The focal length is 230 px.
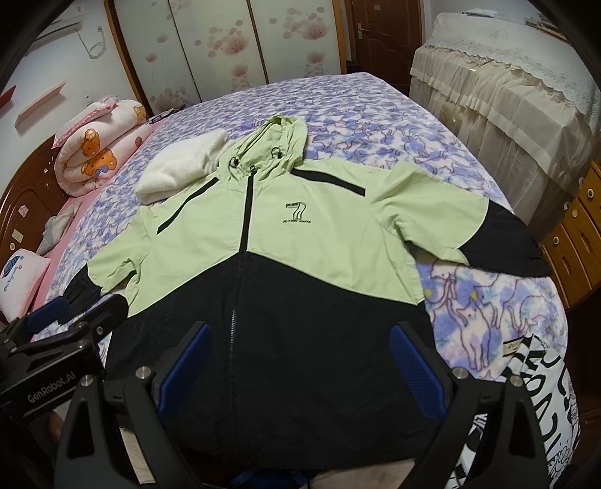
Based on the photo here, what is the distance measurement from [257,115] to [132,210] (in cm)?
60.8

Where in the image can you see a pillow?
(19, 278)

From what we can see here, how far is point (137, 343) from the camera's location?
294 millimetres

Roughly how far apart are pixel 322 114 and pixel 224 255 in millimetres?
651

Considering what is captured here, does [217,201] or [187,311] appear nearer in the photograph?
[187,311]

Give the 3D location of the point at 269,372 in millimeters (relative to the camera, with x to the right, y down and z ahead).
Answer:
(-37, 131, 245)

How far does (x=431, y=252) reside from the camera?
0.296 meters

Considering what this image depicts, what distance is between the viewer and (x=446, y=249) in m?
0.297

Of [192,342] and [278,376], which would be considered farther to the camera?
[278,376]

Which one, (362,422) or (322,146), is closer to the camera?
(362,422)

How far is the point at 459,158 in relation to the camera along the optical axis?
1.539 ft

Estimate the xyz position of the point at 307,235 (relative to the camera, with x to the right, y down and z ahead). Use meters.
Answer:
(0.011, -0.038, 0.361)

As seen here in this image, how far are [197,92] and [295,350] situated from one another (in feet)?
7.895

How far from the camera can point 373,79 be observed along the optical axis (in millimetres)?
1017

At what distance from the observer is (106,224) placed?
1.772 ft

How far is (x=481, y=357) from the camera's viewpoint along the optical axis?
21.0 centimetres

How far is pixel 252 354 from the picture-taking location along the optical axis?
0.261 m

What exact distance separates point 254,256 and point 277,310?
10.0cm
